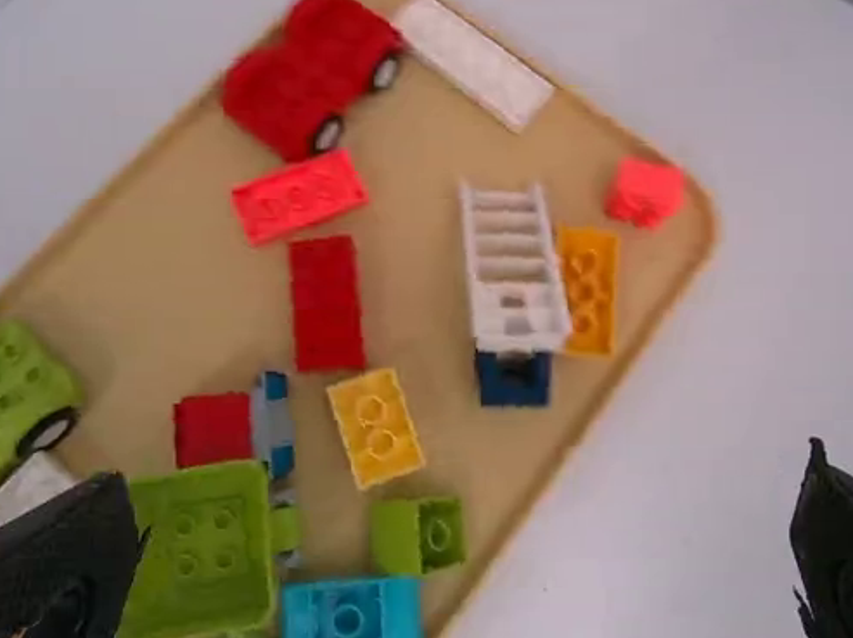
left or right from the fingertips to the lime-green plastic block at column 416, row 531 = left
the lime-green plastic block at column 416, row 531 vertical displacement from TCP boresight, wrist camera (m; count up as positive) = -0.157
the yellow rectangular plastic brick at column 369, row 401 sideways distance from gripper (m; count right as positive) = -0.044
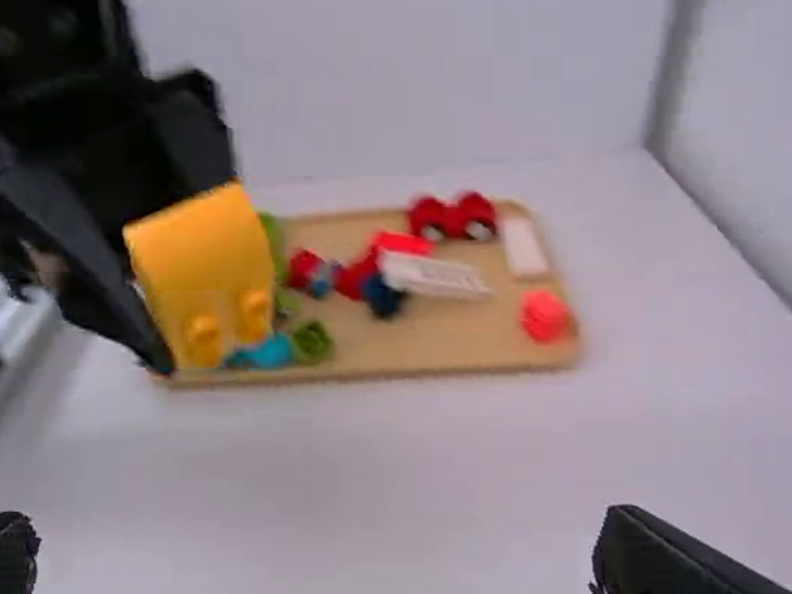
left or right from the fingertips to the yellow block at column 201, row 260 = left
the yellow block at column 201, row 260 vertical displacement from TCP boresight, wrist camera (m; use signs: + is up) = +0.025
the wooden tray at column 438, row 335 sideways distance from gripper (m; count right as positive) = +0.106
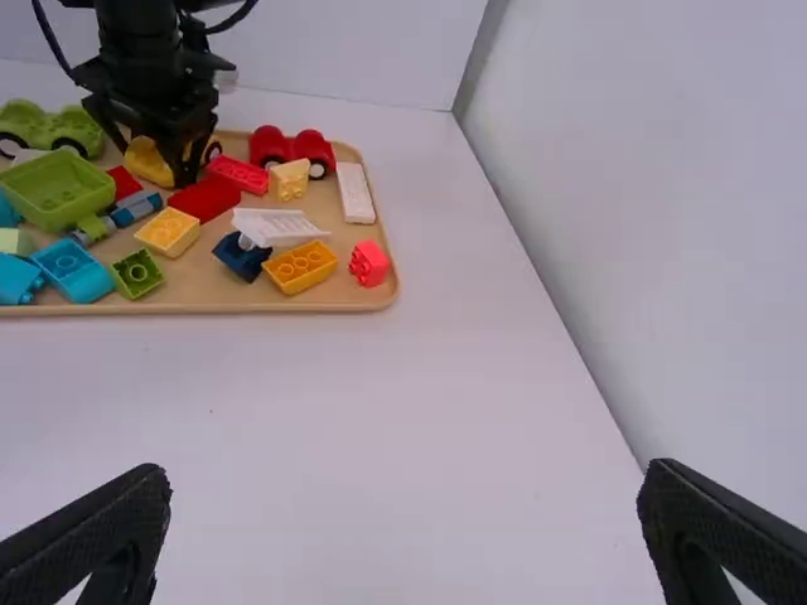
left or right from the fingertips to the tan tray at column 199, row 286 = left
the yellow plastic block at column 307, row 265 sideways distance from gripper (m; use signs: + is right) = -0.091
